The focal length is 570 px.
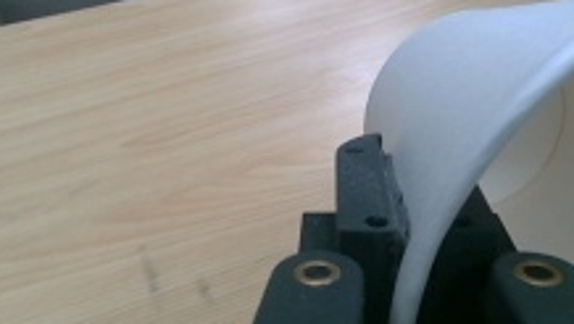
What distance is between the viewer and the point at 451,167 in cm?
7.6

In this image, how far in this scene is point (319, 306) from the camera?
0.07 m

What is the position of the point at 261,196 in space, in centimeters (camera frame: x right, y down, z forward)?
(-1.3, 1.8, 31.2)

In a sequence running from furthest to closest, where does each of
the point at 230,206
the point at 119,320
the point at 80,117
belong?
the point at 80,117 > the point at 230,206 > the point at 119,320

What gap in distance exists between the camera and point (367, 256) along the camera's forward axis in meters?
0.08

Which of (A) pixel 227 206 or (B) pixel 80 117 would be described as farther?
(B) pixel 80 117

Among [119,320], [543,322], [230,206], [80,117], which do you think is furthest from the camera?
[80,117]

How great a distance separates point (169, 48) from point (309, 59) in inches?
4.04

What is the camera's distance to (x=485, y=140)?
0.07 m

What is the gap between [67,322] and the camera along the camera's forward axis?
0.853 feet

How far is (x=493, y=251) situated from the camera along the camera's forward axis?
0.08 metres

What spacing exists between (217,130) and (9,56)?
0.18 metres

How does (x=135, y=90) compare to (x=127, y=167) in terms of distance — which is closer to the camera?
(x=127, y=167)

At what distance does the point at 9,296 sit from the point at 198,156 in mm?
119

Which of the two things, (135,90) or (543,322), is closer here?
(543,322)

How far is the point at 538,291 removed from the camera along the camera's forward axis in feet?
0.22

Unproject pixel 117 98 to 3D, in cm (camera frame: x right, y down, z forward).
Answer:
(-10.9, -4.1, 38.0)

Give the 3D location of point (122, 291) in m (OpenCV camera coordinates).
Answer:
(-0.075, 0.059, 0.271)

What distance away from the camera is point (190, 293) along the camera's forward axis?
0.27 meters

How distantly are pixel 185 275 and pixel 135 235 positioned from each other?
0.04 metres

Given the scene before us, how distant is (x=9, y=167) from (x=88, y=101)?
67 millimetres

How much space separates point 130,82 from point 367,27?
7.16 inches

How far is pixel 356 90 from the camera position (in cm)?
37.9
